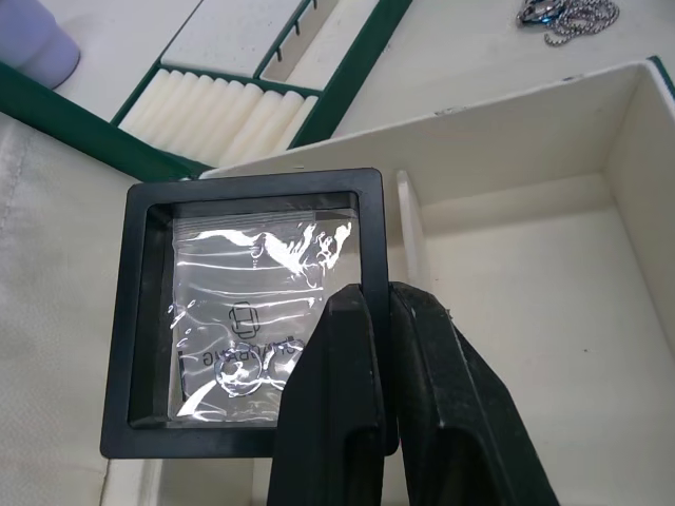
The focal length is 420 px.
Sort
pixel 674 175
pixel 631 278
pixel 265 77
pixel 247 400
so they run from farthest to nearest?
pixel 265 77, pixel 631 278, pixel 674 175, pixel 247 400

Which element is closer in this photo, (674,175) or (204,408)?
(204,408)

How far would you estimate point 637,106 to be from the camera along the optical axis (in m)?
0.14

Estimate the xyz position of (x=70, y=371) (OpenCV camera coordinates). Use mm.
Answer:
(-82, 36, 126)

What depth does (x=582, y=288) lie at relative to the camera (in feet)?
0.53

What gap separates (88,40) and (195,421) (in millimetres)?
523

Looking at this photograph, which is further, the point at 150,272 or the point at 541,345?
the point at 541,345

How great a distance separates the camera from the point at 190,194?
107 millimetres

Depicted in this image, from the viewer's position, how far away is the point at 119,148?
155mm

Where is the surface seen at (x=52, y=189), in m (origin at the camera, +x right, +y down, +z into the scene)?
(-0.097, -0.022, 0.140)

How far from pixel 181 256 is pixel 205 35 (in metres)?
0.28

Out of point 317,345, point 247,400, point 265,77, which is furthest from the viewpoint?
point 265,77

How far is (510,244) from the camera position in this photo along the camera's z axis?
177mm

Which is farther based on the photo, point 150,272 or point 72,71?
point 72,71

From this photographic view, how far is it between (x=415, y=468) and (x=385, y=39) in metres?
0.27

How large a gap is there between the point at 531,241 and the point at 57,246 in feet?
0.58

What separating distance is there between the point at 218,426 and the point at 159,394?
0.02m

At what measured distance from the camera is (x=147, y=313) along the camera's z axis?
0.338ft

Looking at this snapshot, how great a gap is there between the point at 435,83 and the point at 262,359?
0.20 metres

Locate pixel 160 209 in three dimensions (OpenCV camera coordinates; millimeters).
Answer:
(-47, -12, 110)

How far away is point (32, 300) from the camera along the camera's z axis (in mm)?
124

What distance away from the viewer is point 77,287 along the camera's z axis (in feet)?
0.45

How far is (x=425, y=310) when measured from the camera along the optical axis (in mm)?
80
